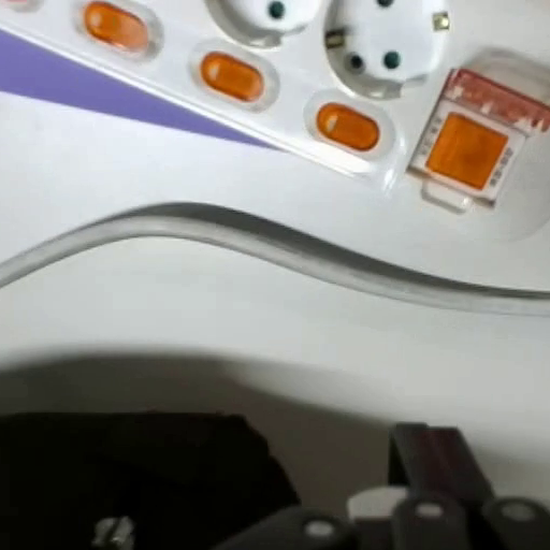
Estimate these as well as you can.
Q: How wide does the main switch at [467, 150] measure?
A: About 0.022 meters across.
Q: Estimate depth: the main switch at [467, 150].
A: Estimated at 0.265 meters.
